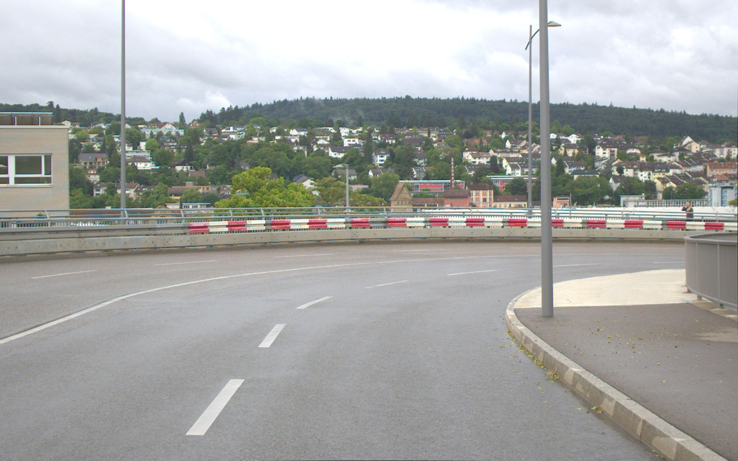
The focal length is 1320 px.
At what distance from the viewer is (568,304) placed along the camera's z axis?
21722 mm

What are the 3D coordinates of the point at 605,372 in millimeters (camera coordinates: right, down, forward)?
(2168, 1320, 11918)

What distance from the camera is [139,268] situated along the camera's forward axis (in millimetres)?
30710

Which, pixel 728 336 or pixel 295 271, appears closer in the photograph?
pixel 728 336

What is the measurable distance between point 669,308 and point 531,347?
4690 millimetres

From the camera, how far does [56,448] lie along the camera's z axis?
842cm

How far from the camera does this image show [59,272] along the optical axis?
92.4 feet

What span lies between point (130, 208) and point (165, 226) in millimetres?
1536

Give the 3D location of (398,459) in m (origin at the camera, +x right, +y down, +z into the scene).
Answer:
(0.20, 1.46, 8.29)

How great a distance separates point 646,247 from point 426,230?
872 centimetres

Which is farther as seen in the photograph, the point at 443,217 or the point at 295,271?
the point at 443,217

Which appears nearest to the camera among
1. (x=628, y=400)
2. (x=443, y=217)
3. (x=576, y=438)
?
(x=576, y=438)

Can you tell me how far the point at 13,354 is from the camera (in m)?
13.9

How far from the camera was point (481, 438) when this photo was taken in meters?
9.14

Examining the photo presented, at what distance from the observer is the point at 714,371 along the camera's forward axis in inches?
470

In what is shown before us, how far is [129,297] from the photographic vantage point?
72.5 ft

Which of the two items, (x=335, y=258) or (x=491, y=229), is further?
(x=491, y=229)

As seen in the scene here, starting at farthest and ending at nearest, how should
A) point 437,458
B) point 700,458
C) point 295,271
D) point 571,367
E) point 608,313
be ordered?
point 295,271 → point 608,313 → point 571,367 → point 437,458 → point 700,458

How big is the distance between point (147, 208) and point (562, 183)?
2151 cm

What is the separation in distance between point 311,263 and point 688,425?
1039 inches

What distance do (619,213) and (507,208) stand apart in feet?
27.2

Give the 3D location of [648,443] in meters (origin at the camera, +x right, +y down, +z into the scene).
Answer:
(1.90, 1.46, 8.87)

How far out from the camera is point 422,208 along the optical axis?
48663 millimetres
